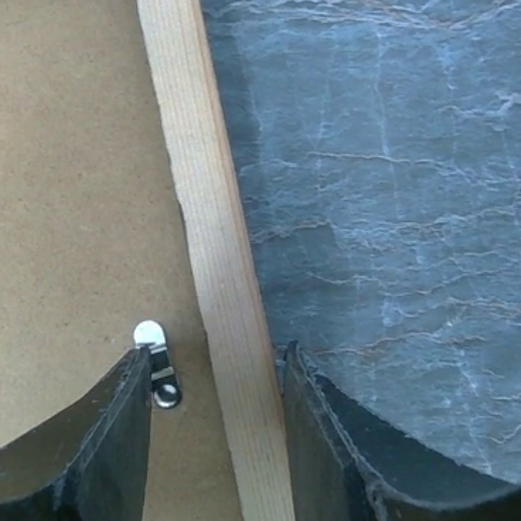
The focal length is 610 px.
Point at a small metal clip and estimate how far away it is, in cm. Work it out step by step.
Pixel: (150, 336)
Opposite edges: (145, 322), (172, 407)
Apparent size = sqrt((172 - 145)^2 + (407 - 322)^2) = 89 px
Real size ≈ 2.4 cm
Depth = focal length * real size / apparent size = 610 * 2.4 / 89 = 16.4 cm
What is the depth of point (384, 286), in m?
0.17
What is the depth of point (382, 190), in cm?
16.6
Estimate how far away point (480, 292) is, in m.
0.17
